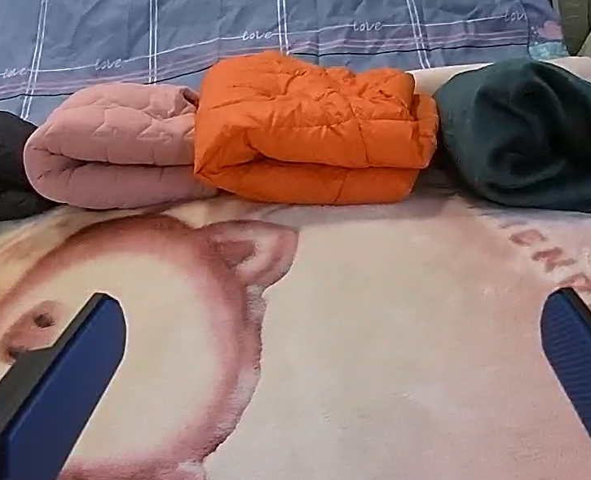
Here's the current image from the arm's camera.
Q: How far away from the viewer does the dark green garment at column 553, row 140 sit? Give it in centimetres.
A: 42.8 centimeters
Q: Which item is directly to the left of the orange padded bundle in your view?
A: the pink quilted bundle
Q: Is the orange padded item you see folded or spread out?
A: folded
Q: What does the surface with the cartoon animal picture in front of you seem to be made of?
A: It seems to be made of soft, plush fabric.
